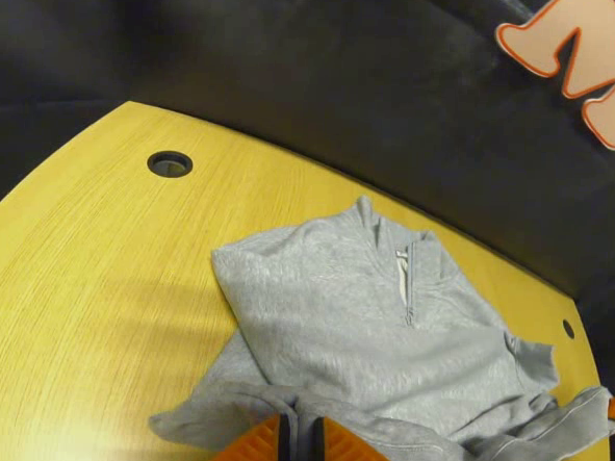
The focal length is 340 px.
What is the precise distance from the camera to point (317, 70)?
364mm

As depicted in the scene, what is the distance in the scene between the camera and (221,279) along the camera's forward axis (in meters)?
0.267

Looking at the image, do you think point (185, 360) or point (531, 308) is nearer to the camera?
point (185, 360)

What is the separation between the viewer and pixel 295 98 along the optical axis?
404 mm

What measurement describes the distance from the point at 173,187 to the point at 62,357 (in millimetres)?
227

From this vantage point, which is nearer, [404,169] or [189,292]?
[189,292]

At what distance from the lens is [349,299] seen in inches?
12.63

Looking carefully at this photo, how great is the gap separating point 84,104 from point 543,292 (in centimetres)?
93.0

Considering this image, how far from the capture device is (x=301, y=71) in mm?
368

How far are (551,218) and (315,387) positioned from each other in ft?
1.652

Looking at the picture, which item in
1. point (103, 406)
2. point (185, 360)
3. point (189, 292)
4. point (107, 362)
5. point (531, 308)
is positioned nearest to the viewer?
point (103, 406)

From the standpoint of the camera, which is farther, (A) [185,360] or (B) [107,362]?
(A) [185,360]

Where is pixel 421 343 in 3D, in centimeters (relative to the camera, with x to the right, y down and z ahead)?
(11.6, 12.5, 30.0)

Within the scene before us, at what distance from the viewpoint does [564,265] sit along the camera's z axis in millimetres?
542

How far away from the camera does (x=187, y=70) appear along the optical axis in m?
0.372

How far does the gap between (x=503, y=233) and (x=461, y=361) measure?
334 millimetres

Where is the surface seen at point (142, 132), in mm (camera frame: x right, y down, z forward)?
(-214, -154, 385)

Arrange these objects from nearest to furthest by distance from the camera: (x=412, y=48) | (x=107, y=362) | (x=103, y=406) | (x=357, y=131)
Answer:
(x=103, y=406) → (x=107, y=362) → (x=412, y=48) → (x=357, y=131)

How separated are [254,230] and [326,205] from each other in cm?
12.5

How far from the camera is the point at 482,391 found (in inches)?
10.68

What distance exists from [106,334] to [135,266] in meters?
0.073

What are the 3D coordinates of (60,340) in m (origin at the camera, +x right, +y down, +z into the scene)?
(-0.182, 0.082, 0.182)

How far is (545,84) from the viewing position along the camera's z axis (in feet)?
1.022
